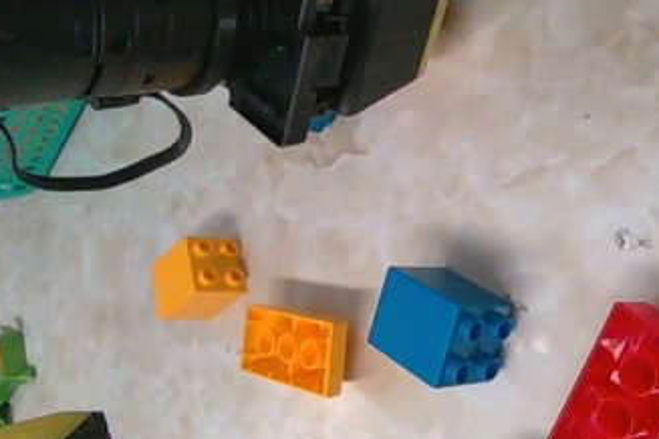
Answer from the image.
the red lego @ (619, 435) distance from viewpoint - 0.237 m.
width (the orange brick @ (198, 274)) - 0.050 m.
